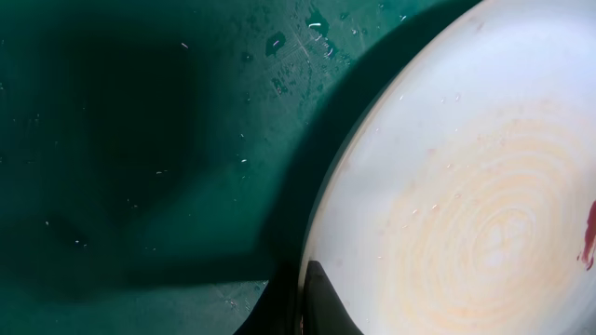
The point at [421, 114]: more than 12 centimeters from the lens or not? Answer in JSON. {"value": false}
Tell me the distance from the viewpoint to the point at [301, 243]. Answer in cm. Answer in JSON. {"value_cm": 9.9}
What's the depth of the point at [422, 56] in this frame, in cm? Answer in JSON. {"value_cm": 9.2}
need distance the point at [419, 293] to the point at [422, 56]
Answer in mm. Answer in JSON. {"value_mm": 88}
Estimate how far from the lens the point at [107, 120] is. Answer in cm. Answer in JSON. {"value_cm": 7.4}
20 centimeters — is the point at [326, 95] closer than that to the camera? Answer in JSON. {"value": true}
